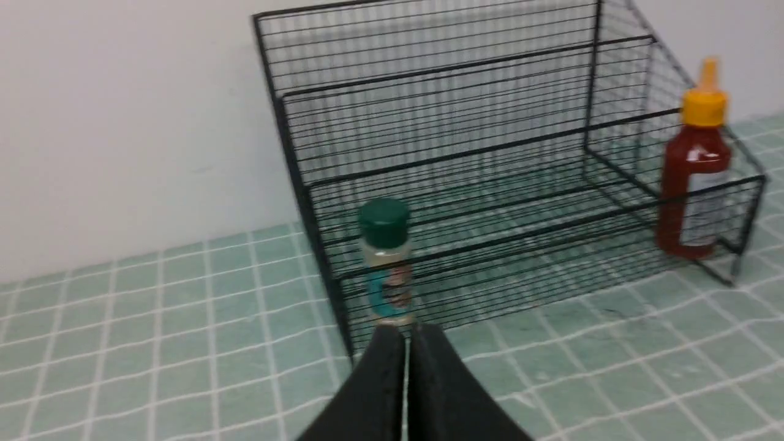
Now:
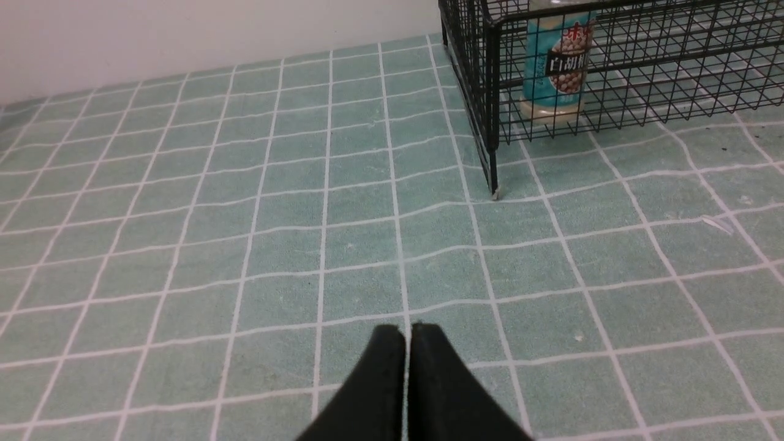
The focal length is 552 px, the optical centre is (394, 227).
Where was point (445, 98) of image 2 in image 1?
[311, 288]
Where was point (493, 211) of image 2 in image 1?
hidden
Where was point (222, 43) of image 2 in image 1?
[104, 241]
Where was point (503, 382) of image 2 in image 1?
out of view
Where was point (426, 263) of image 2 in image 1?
out of view
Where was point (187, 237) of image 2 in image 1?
out of view
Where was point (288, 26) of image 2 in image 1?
[168, 223]
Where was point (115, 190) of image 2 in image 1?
[6, 410]
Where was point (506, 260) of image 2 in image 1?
out of view
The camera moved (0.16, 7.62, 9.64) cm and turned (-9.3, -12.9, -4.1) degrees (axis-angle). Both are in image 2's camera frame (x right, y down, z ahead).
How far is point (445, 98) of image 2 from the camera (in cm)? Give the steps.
In image 1: (311, 288)
Lens distortion: small
Corrected for the turn = (311, 288) rotated by (9.3, 12.9, 4.1) degrees = (435, 196)
Disparity in y = 196 − 98 = 98 px
Pixels from centre = 196 − 227 = -31 px
Depth = (focal length × move down − pixels from centre × move ahead) ÷ disparity = (552 × 7.62 − (-31) × 9.64) ÷ 98 = (4206.24 − (-298.84)) ÷ 98 = 4505.08 ÷ 98 = 46.0 cm
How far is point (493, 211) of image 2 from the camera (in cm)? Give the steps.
In image 1: hidden, so can't triangulate
Depth by eye ≈ 35.0 cm
